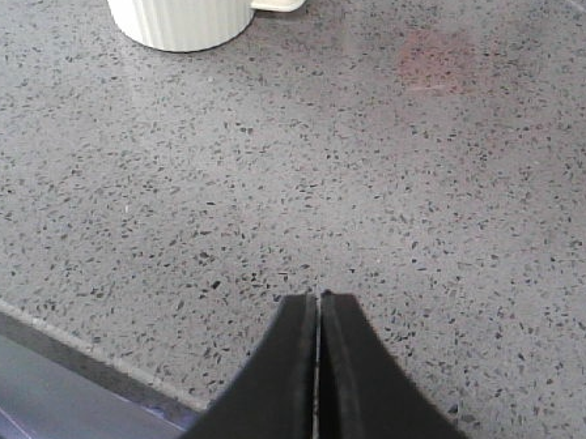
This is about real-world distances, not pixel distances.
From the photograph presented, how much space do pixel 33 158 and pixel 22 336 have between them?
0.256ft

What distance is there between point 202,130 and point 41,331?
0.355 ft

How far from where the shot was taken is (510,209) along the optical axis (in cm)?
26.5

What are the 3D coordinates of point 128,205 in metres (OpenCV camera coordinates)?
(-0.066, -0.006, 0.262)

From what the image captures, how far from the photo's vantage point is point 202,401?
0.720 feet

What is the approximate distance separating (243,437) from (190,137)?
22.6 cm

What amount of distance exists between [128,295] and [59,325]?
2.5 cm

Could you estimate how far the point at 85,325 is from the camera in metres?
0.232

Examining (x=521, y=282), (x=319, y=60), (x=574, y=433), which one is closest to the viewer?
(x=574, y=433)

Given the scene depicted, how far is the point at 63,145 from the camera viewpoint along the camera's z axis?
0.921 feet

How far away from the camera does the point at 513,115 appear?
0.300 meters

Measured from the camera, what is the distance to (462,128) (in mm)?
294

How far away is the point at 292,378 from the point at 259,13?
0.930 feet

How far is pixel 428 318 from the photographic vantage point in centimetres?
23.4

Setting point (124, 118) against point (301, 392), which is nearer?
point (301, 392)

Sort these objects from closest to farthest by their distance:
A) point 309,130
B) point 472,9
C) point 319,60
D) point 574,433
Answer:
1. point 574,433
2. point 309,130
3. point 319,60
4. point 472,9

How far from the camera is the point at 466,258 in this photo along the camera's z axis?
25.0 centimetres

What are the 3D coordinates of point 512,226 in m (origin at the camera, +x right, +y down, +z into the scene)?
(0.089, 0.003, 0.260)

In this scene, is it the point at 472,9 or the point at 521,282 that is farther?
the point at 472,9

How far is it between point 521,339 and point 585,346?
0.023m

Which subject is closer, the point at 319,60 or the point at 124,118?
the point at 124,118

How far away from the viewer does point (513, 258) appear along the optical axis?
0.822 feet

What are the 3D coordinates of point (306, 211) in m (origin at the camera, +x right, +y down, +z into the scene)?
(0.006, -0.004, 0.263)
